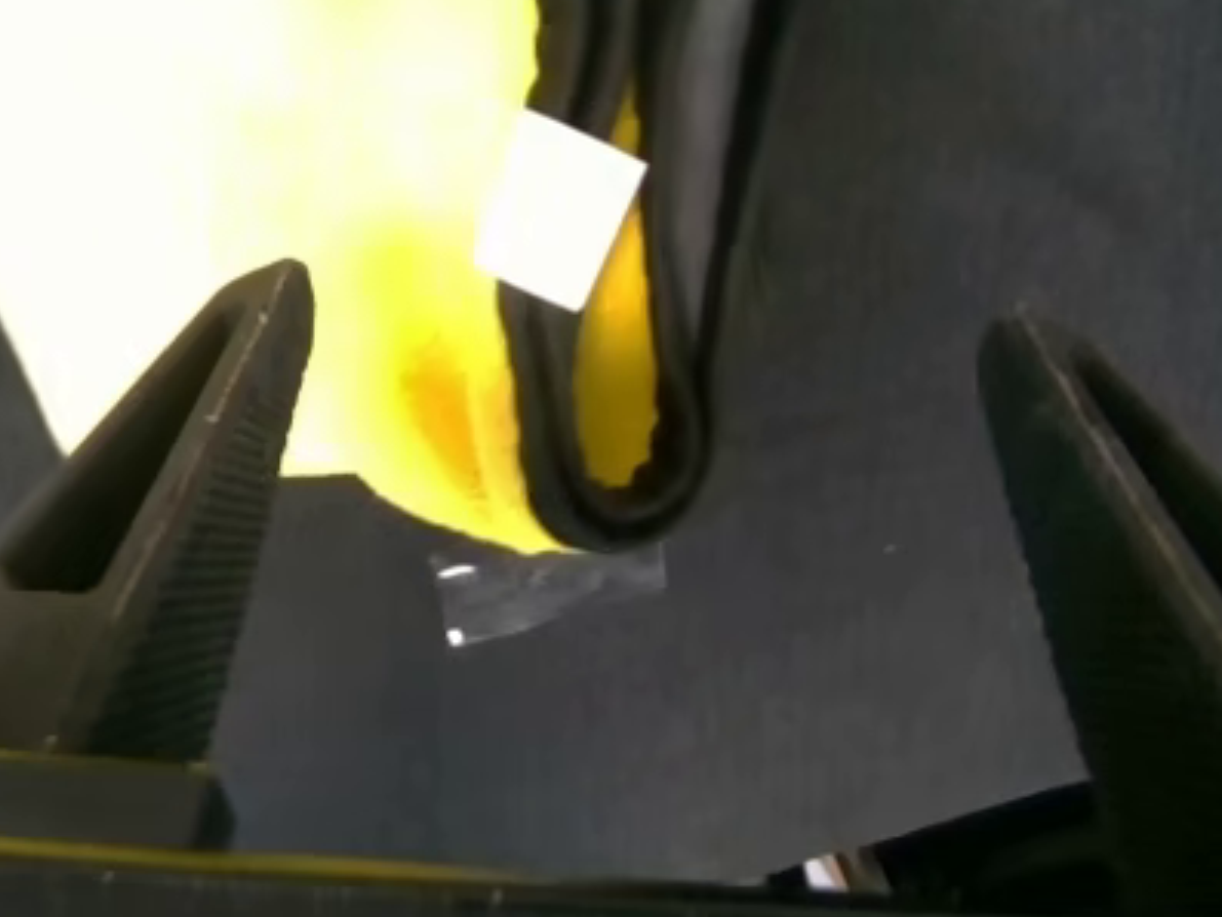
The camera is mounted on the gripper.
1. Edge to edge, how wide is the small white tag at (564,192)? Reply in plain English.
That'd be about 1 inch.
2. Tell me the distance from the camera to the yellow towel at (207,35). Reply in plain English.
It's roughly 7 inches from the lens.
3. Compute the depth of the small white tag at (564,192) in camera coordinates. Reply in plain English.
Approximately 8 inches.
